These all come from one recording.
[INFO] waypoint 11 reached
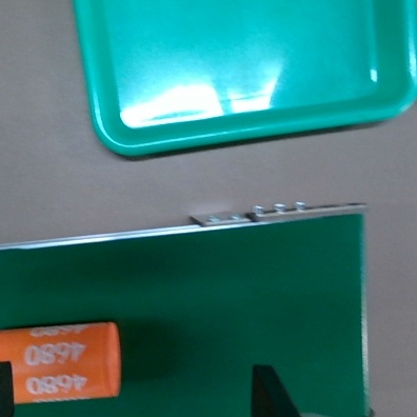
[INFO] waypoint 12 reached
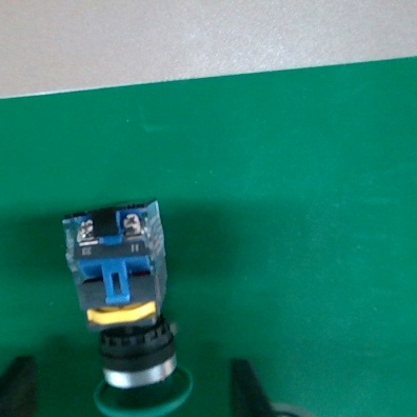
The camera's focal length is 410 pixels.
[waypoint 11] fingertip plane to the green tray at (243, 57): 18 cm
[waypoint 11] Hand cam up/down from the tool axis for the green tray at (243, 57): up
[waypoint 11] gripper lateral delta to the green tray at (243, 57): 8 cm right
